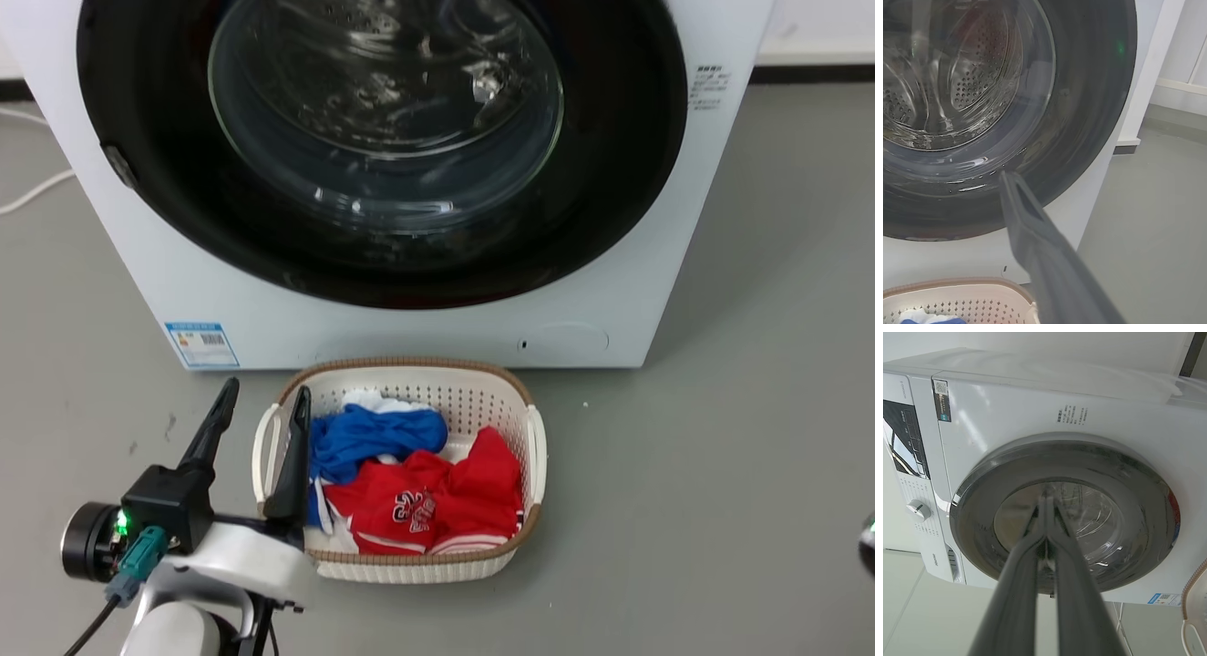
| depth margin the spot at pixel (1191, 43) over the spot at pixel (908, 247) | 1.306 meters |
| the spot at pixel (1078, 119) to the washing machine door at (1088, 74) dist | 0.064 meters |
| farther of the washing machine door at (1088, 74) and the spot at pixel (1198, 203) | the spot at pixel (1198, 203) |
